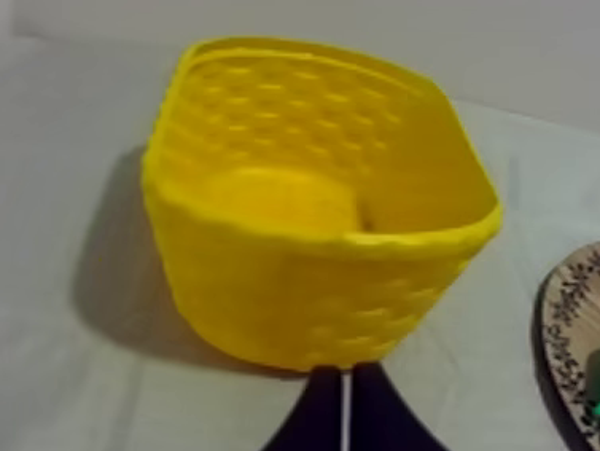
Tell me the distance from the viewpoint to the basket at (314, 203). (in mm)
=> 480 mm.
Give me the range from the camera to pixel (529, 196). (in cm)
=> 55.0 cm.
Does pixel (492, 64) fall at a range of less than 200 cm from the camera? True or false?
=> True.
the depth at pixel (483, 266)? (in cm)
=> 45.7 cm.
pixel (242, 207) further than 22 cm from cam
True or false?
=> True.
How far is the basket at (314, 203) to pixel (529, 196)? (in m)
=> 0.215 m.
